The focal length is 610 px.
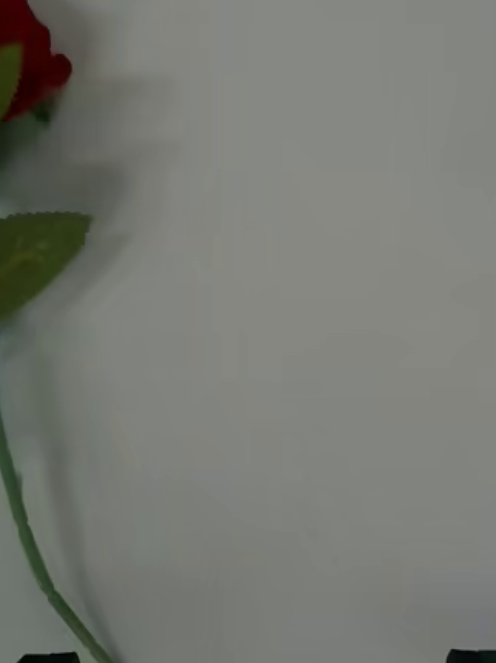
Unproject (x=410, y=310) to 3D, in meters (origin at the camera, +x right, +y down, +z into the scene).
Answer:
(0.057, -0.007, 0.214)

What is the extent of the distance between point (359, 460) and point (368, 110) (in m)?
0.124

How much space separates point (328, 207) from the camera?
8.52 inches

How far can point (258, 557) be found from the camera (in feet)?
0.786

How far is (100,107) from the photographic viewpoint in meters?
0.230

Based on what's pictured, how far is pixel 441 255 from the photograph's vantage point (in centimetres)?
21.0

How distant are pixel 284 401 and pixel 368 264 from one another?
0.059 m

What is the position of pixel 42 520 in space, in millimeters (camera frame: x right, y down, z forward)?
(-90, 83, 260)

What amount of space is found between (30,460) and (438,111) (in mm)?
209

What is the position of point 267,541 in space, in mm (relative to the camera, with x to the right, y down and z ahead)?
(8, 84, 238)

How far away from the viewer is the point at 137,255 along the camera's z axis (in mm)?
235

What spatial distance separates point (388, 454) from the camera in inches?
8.76

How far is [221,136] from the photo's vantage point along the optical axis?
0.222 metres

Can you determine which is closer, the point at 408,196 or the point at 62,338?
the point at 408,196

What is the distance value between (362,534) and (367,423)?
0.044 metres

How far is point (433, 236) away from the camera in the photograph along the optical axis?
21.0 centimetres

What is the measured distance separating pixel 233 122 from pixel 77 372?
11.4cm

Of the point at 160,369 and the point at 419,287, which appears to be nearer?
the point at 419,287

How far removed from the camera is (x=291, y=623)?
24.0cm

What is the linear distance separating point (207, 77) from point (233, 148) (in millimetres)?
26
